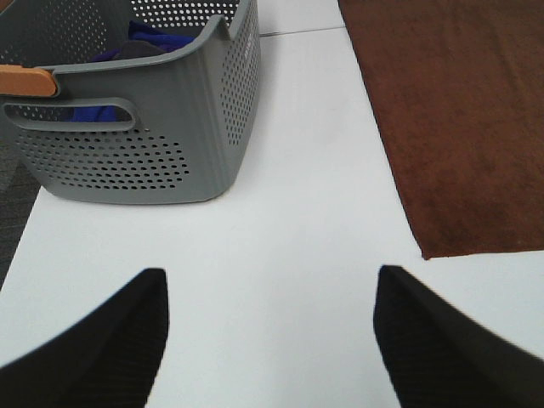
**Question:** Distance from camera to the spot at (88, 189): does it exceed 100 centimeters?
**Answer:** No.

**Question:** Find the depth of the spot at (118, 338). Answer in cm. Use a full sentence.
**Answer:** The spot at (118, 338) appears at a camera distance of 8.5 centimeters.

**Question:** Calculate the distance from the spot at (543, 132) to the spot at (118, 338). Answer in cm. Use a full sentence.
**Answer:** The Euclidean distance from the spot at (543, 132) to the spot at (118, 338) measures 55.6 centimeters.

